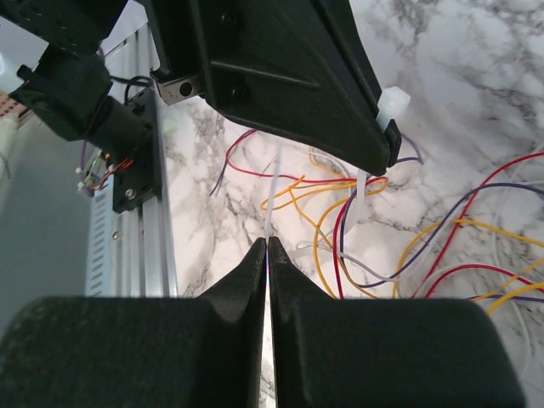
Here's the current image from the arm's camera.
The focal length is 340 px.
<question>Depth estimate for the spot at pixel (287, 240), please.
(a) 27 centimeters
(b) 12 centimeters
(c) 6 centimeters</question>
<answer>a</answer>
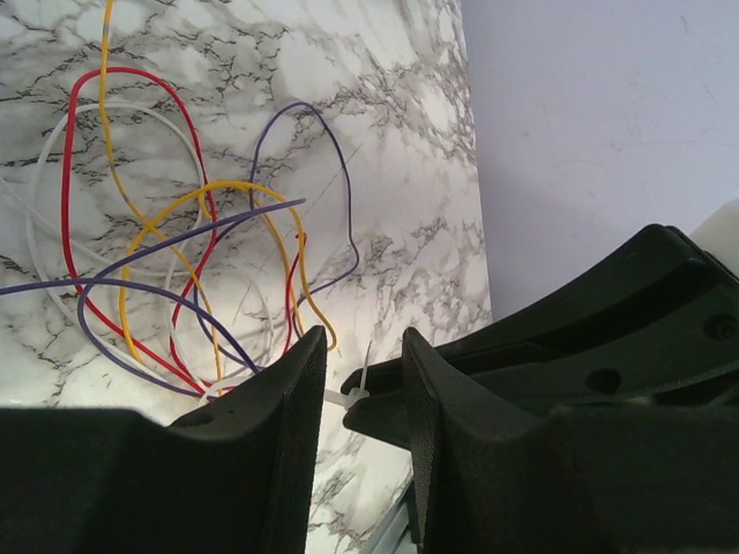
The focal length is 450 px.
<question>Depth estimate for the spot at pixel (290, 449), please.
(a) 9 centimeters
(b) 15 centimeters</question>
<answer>a</answer>
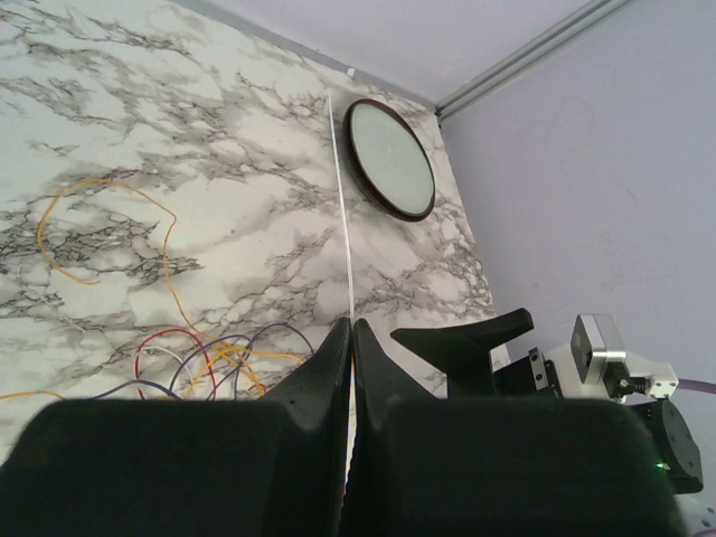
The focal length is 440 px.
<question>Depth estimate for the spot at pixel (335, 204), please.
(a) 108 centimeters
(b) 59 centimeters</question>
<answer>b</answer>
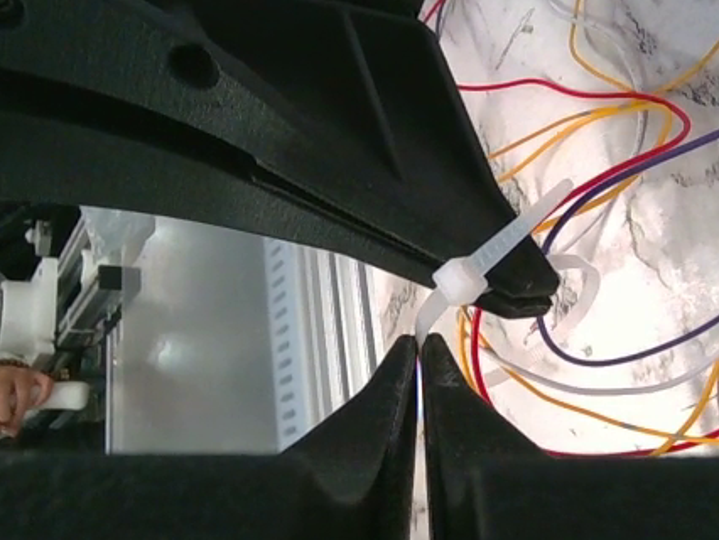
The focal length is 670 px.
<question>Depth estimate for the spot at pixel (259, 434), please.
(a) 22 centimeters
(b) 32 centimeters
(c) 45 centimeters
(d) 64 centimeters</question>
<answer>c</answer>
